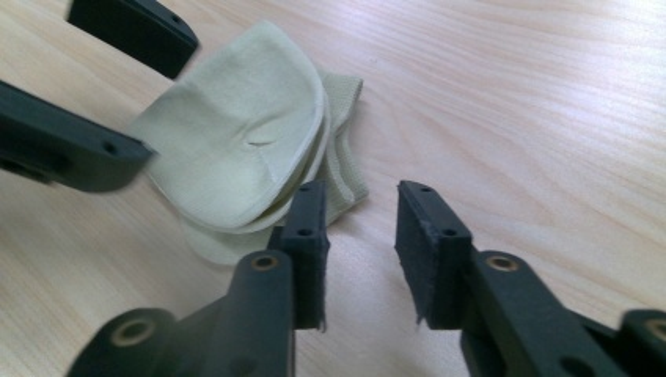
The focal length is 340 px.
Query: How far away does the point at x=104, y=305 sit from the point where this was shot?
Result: 12.7cm
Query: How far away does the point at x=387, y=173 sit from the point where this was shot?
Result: 14.5cm
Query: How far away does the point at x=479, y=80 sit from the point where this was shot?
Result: 16.8cm
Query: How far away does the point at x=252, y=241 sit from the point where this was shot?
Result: 11.6cm
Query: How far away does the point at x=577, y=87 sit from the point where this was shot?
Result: 16.1cm
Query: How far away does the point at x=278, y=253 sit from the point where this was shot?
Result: 6.9cm
